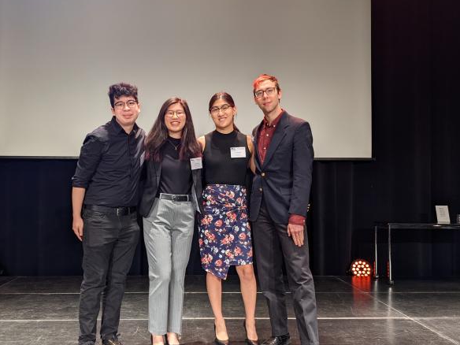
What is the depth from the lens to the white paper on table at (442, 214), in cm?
436.7
